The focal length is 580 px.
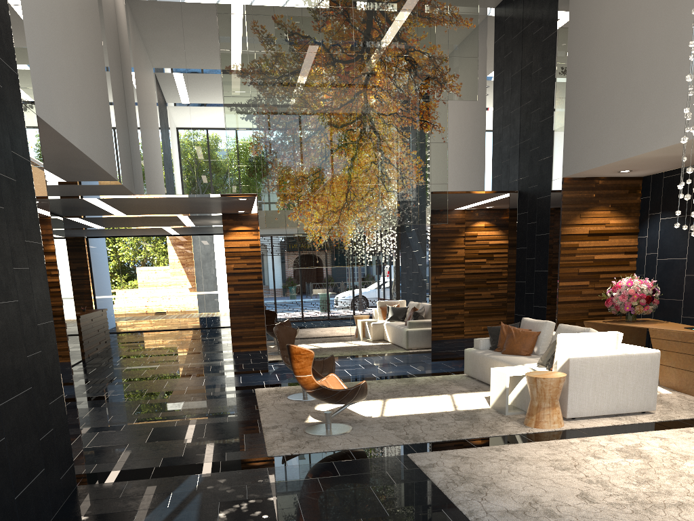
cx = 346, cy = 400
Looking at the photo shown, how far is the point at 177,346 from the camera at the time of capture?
1374 cm

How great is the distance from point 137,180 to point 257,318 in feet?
13.5

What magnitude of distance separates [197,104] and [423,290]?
447cm

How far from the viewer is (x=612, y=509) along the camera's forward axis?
3827 mm

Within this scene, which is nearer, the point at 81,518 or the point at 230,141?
the point at 81,518

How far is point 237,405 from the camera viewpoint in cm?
730

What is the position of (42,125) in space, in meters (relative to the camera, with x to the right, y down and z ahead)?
(-2.41, -2.18, 4.63)

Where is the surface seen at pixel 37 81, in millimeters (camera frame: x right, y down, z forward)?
(-2338, -2410, 4415)

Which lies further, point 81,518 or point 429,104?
point 429,104

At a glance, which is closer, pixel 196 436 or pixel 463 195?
pixel 196 436

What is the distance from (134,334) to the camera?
16.9 m

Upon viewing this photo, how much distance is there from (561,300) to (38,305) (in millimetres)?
7264

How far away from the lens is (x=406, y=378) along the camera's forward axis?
28.6 feet

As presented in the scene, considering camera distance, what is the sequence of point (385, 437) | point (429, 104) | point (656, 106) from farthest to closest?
point (429, 104) → point (656, 106) → point (385, 437)

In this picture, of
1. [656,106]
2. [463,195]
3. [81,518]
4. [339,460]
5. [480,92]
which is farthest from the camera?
[463,195]

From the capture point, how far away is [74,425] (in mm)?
4710

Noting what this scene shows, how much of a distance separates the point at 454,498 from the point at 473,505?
17cm

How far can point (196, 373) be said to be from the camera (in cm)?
981

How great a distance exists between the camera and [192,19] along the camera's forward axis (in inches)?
330

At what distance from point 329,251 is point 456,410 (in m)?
3.32

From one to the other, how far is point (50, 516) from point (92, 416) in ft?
10.7

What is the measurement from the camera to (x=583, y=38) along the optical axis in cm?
775

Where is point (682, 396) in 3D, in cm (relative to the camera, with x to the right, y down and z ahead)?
(395, -5, 689)
